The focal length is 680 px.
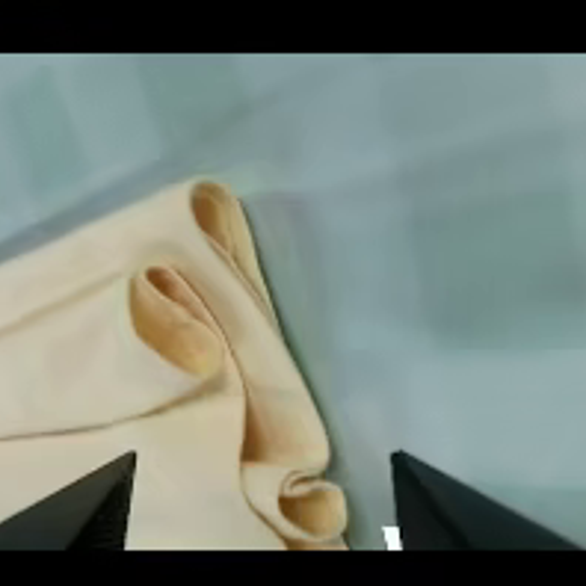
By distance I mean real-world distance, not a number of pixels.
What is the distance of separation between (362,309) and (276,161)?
0.05 m

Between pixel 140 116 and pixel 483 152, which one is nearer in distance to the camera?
pixel 483 152

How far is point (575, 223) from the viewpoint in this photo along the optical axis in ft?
0.55

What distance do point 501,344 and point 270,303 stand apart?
0.08 m

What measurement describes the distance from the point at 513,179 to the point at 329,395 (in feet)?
0.32

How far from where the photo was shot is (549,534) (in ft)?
0.46

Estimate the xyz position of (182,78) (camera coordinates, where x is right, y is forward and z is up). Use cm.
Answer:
(-3.7, 22.7, 7.0)

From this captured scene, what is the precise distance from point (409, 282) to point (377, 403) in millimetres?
46

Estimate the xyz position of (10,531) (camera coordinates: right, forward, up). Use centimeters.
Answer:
(-5.7, 13.3, -4.8)

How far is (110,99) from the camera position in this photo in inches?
9.81

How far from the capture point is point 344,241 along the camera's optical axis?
209 millimetres

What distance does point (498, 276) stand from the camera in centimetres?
18.4

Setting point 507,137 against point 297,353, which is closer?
point 507,137

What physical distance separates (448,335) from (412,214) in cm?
3.7

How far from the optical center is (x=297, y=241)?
8.66 inches

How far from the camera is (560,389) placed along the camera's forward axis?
184mm

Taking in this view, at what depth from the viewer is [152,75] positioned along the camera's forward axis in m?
0.23

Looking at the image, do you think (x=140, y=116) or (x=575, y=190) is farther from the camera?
(x=140, y=116)

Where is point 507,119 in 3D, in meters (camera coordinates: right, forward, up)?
(0.052, 0.170, 0.042)

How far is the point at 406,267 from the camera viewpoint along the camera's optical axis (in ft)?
0.66

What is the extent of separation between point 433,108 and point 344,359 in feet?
0.28
